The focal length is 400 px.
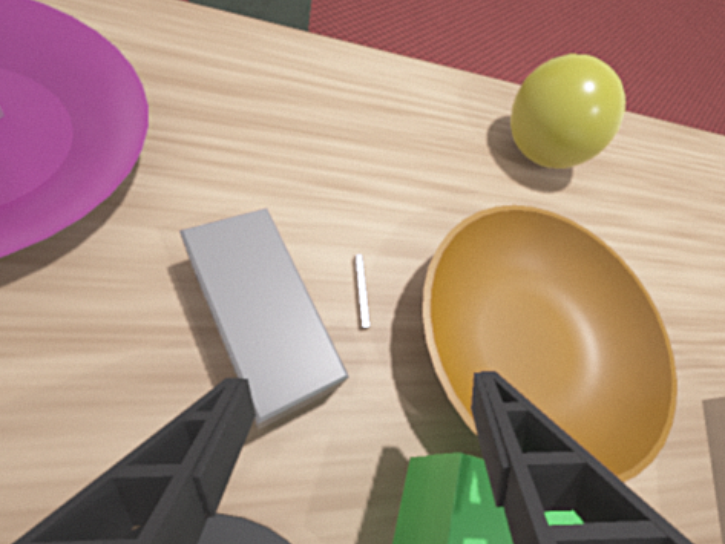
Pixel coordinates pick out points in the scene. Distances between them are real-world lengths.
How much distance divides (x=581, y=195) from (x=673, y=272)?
0.259 feet

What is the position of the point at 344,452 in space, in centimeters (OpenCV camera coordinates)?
(-0.7, 7.1, 15.8)

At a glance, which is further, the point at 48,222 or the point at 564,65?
the point at 564,65

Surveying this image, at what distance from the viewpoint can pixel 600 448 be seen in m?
0.163

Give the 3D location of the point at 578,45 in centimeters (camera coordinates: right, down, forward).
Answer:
(125.6, -131.5, 218.0)

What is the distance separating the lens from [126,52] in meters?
0.219

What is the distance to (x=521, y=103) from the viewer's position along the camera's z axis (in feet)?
0.741

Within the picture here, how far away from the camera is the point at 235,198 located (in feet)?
0.644

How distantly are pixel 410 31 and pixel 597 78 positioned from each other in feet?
6.333

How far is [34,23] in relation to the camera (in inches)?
7.69

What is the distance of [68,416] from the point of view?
0.146m

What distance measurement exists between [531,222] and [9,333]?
22.4cm

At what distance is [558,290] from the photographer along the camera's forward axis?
20.9 cm

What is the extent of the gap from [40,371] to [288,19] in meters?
1.319

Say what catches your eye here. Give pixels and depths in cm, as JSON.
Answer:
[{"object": "block", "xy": [264, 313], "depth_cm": 15.0}, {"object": "bowl", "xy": [554, 330], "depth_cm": 19.9}, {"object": "ball", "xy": [567, 111], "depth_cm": 20.7}, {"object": "plate", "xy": [37, 140], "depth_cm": 18.3}]

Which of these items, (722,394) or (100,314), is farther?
(722,394)

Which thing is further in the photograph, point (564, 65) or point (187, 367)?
point (564, 65)

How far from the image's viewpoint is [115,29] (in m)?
0.224
